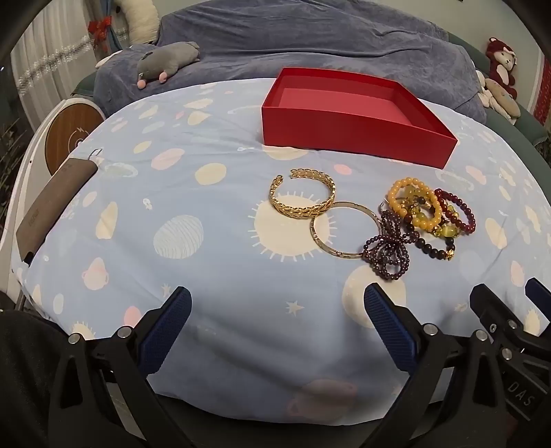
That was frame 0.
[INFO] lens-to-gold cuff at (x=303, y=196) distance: 18.7cm
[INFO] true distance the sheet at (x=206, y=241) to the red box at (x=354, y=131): 18.4cm
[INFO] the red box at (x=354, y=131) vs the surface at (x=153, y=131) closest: The red box at (x=354, y=131)
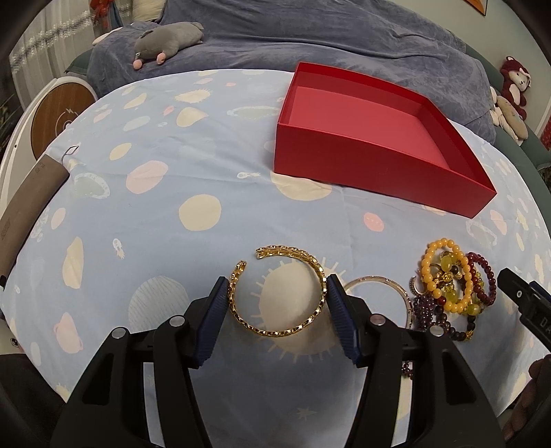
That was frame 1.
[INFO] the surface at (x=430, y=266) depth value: 13.9cm
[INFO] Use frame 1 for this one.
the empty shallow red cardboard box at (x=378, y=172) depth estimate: 15.6cm
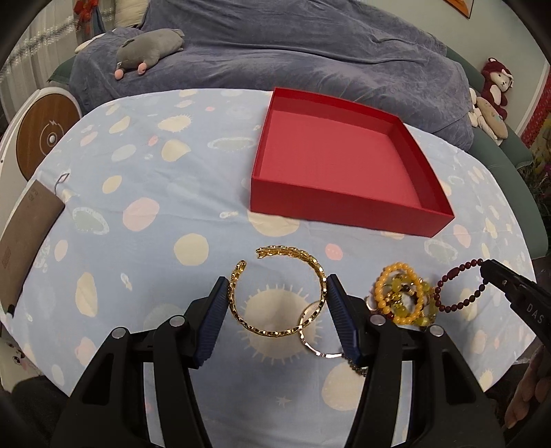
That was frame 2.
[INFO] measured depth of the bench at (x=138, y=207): 20.5cm
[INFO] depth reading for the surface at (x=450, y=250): 22.2cm
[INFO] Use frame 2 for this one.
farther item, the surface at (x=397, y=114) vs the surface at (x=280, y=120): The surface at (x=397, y=114)
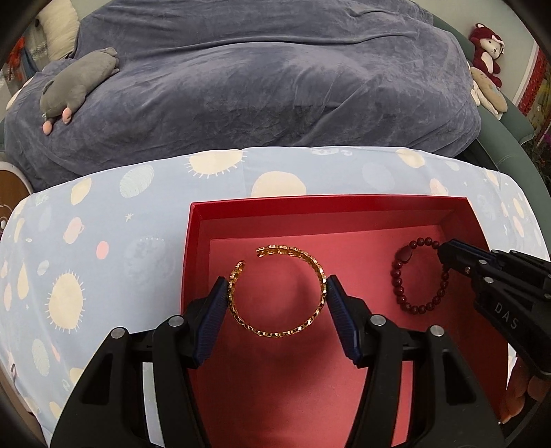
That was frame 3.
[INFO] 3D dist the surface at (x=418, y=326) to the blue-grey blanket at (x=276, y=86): 60.5cm
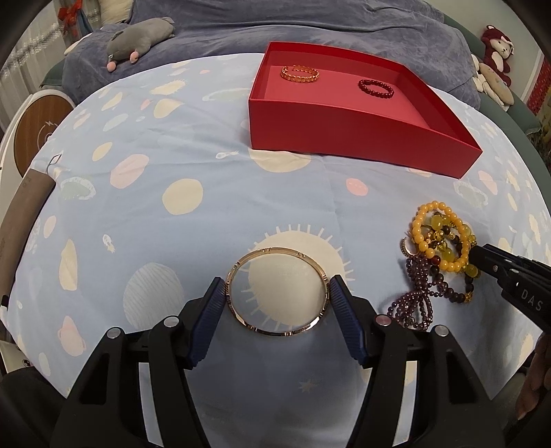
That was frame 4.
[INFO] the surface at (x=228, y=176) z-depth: 16.2cm
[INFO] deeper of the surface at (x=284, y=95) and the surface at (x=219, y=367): The surface at (x=284, y=95)
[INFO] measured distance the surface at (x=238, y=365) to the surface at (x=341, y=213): 12.1cm
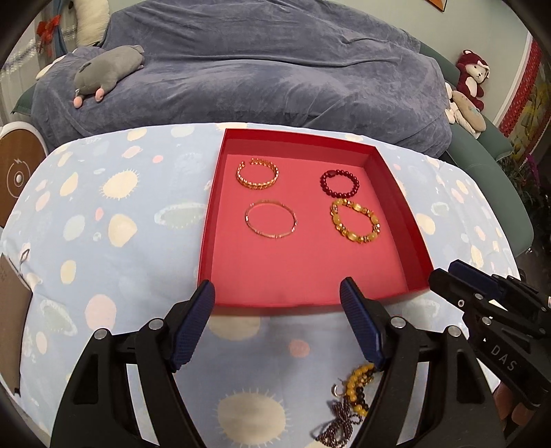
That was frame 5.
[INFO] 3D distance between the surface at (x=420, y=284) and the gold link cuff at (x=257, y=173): 26.2cm
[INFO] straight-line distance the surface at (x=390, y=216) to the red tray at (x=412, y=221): 4.5cm
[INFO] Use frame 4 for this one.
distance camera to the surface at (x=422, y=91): 21.9cm
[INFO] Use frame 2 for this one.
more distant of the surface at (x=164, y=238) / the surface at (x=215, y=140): The surface at (x=215, y=140)
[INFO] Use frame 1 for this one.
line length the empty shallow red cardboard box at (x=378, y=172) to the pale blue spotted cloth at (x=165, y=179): 18.7cm
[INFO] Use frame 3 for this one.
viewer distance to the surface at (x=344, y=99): 53.9cm
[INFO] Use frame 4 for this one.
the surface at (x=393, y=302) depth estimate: 11.6cm
